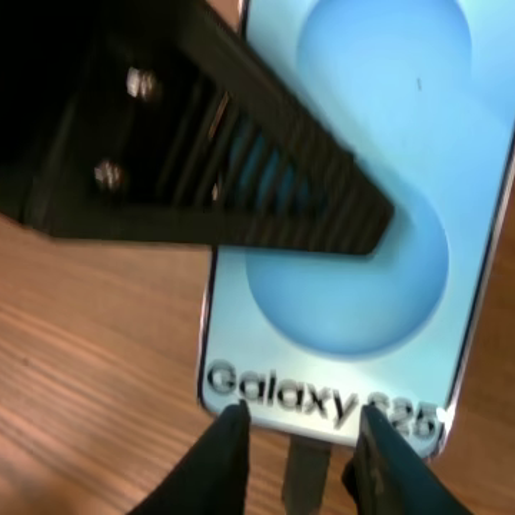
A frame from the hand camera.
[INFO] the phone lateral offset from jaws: 0.9 cm right
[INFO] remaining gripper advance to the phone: 3.1 cm
